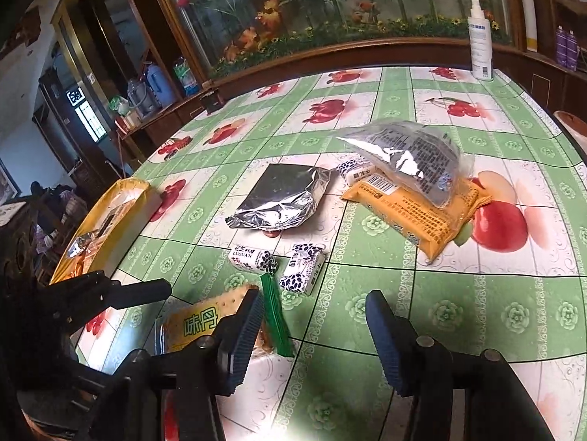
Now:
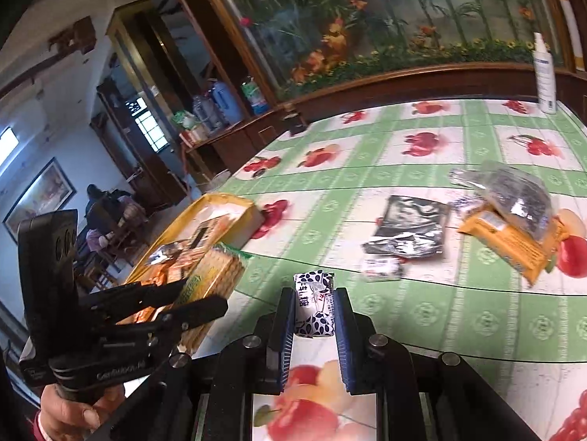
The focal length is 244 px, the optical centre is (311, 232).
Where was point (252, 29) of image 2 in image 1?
[189, 10]
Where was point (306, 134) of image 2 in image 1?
[221, 111]
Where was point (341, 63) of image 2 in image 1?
[273, 40]
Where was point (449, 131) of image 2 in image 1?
[360, 97]
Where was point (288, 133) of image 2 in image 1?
[206, 112]
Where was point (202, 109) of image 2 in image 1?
[135, 93]
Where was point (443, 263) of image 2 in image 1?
[317, 236]
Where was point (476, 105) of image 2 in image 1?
[399, 72]
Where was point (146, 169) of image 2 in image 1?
[86, 161]
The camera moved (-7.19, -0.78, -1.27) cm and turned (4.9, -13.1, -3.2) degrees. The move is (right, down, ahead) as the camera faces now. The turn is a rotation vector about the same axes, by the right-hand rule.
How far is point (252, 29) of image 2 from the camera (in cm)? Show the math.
Same point in image 1: (189, 10)
Lens distortion: too large to triangulate
Estimated depth ≈ 109.5 cm
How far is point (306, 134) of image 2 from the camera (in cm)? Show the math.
Same point in image 1: (221, 111)
Lens distortion: too large to triangulate
Estimated depth ≈ 62.2 cm
